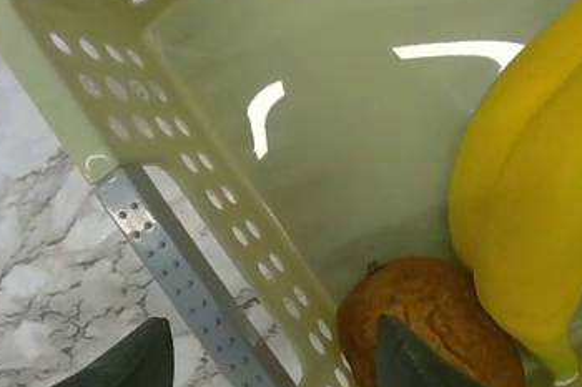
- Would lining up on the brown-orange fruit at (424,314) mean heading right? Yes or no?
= yes
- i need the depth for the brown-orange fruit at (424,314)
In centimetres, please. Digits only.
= 20.5
